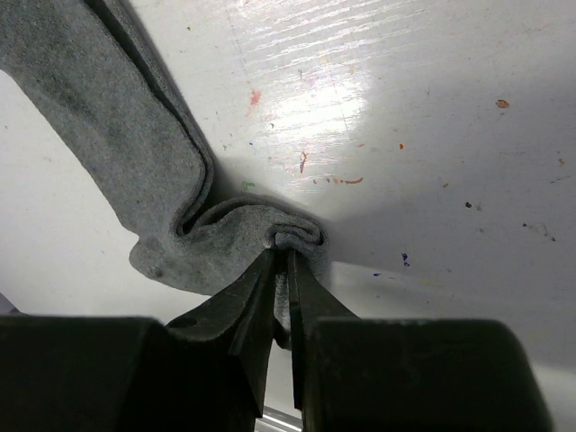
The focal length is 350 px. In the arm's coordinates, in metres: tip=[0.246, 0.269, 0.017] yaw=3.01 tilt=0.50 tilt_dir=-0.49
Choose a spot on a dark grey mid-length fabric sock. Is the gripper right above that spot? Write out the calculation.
Dark grey mid-length fabric sock: pixel (76, 54)
Going straight down, the gripper lands at: (282, 258)
Offset right in the picture ≈ -0.091 m
Offset up in the picture ≈ 0.070 m
Picture right, in the arm's axes = (cos(yaw), sin(yaw)) = (cos(3.01), sin(3.01)) = (-0.991, 0.131)
Picture up, in the arm's axes = (-sin(yaw), cos(yaw)) = (-0.131, -0.991)
Move = offset right × picture right + offset up × picture up = -0.091 × (-0.991, 0.131) + 0.070 × (-0.131, -0.991) = (0.081, -0.081) m
Goal = tip + move = (0.246, 0.269) + (0.081, -0.081) = (0.327, 0.188) m
Distance to move = √(0.081² + (-0.081)²) = 0.115 m
Lined up (within 0.02 m)? 0.115 ≥ 0.02, so no
